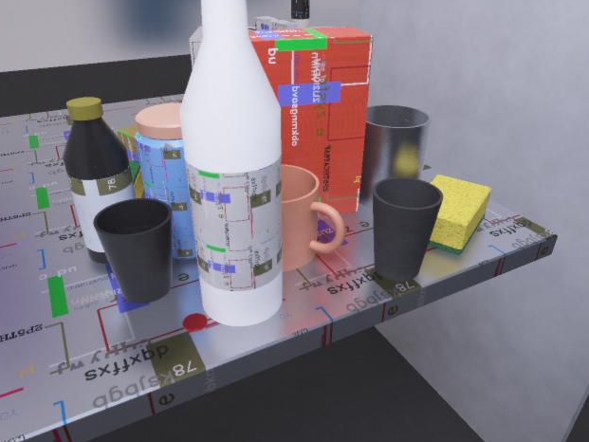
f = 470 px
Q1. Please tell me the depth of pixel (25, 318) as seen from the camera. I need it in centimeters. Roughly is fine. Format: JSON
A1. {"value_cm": 43}

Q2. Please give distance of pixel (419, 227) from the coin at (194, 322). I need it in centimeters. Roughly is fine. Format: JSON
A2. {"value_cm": 22}

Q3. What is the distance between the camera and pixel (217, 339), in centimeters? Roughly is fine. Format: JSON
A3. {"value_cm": 41}

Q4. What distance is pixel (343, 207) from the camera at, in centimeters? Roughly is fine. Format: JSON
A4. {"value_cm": 59}

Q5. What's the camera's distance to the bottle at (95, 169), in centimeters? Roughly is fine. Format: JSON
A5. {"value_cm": 44}

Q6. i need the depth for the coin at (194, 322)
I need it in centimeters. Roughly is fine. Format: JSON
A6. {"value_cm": 42}

